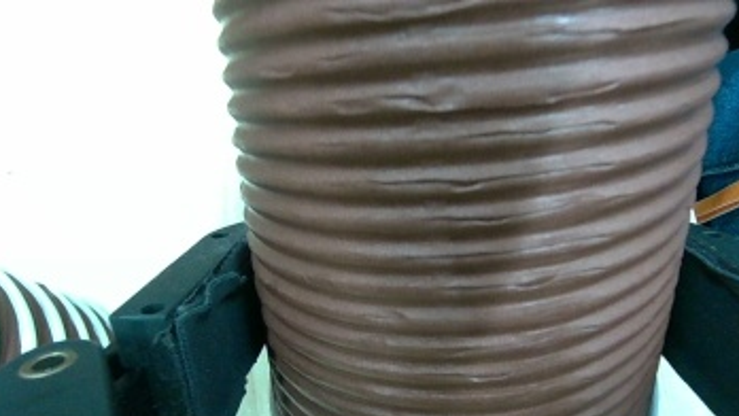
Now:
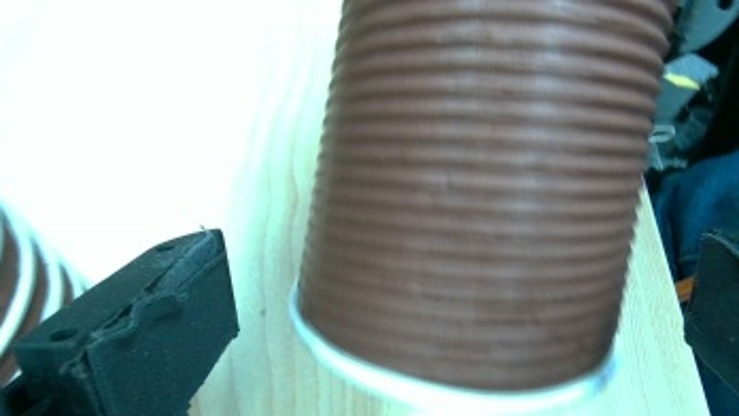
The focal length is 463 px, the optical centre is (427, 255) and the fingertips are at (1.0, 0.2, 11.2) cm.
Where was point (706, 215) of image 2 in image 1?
[731, 121]
